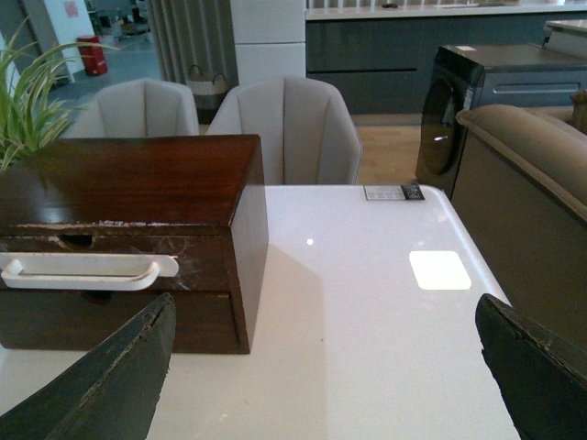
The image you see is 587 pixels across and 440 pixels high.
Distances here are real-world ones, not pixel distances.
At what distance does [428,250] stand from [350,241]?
0.488 feet

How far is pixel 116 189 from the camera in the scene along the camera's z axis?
447 millimetres

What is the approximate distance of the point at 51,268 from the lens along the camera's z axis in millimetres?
402

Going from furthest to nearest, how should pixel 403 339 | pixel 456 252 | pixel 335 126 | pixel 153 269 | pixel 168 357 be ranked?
pixel 335 126, pixel 456 252, pixel 403 339, pixel 153 269, pixel 168 357

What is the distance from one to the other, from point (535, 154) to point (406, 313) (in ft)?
3.261

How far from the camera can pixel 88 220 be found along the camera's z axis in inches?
15.33

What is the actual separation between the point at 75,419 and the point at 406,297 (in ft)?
1.914

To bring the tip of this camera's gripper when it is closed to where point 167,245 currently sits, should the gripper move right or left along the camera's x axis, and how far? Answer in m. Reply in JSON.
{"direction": "left", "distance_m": 0.142}

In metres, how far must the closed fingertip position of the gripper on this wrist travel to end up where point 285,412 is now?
0.389

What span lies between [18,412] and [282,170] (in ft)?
4.065

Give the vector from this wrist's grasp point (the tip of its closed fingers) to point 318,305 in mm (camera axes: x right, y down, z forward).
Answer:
(32, 107, 478)

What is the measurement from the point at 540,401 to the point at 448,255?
654 millimetres

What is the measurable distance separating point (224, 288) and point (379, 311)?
0.267 m

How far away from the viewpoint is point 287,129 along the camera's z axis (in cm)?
121.7

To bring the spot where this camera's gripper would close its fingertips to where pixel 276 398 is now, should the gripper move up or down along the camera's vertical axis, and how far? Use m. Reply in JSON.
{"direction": "down", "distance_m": 0.192}

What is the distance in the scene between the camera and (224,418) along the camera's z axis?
1.394 feet

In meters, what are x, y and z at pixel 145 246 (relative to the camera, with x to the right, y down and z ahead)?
(-0.159, 0.024, 0.391)

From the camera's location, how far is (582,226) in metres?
1.034

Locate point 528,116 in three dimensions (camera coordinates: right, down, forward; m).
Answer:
(0.894, -0.408, 1.375)

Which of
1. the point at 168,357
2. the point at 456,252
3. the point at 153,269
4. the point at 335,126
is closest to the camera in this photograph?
the point at 168,357

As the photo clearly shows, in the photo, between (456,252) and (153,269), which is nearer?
(153,269)

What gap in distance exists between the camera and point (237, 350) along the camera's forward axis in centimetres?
48.6

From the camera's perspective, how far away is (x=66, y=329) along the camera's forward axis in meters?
0.472

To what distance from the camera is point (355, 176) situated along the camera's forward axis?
1.131 m

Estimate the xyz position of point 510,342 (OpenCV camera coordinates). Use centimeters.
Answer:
(5.1, 2.8, 8.5)

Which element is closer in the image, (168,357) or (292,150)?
(168,357)

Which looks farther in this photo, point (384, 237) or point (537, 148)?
point (537, 148)
